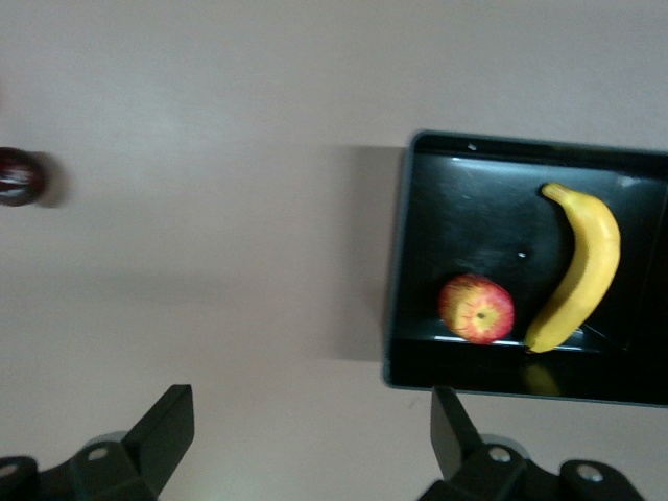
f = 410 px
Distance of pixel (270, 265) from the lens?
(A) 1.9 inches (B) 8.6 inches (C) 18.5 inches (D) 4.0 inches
C

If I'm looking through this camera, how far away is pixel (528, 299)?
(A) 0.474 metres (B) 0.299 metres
A

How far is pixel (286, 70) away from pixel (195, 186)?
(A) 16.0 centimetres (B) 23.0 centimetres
A

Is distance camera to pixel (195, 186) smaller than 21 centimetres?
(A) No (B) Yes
A

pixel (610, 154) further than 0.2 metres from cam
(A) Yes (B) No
A

